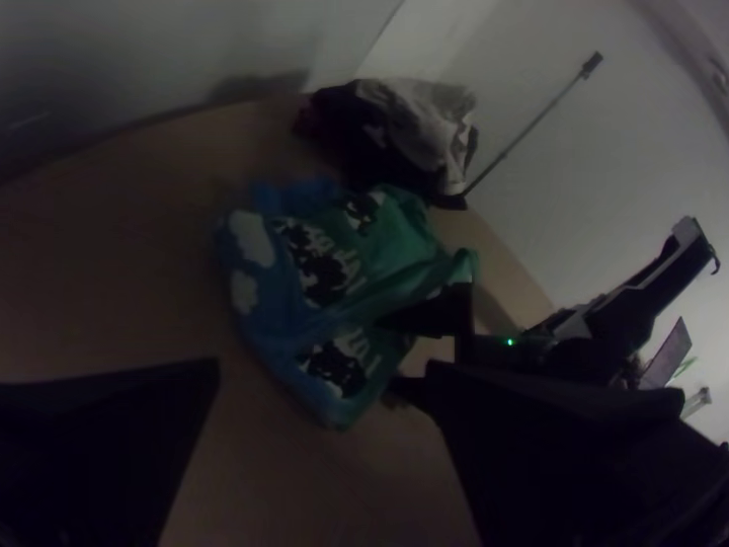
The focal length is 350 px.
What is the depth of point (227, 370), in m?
0.309
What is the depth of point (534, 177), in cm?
115.6
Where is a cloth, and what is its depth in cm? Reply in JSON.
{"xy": [333, 257], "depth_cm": 39.0}
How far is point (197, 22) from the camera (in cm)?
44.7
